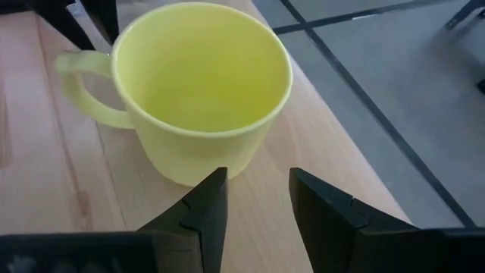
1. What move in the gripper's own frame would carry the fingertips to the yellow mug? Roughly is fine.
2in to the left, 2in up, 3in forward.
